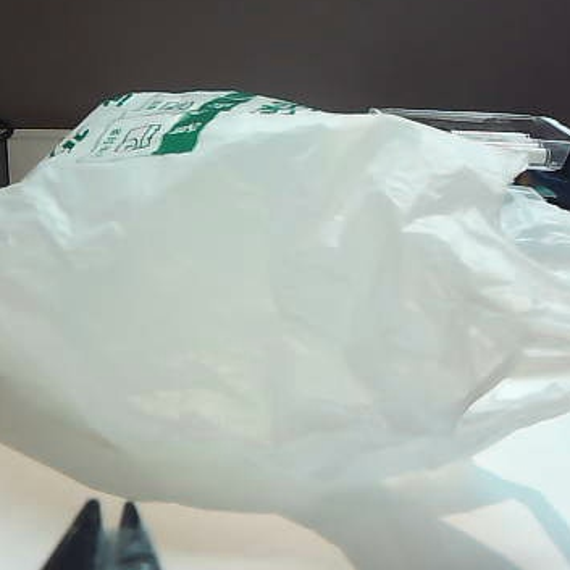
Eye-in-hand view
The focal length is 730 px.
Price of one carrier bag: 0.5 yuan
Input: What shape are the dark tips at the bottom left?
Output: They are narrow and taper to points.
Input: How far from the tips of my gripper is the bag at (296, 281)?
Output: 22.8 cm.
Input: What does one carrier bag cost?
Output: 0.5 yuan
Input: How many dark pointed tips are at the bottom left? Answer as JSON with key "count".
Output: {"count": 2}
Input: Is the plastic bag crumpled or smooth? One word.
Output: Crumpled
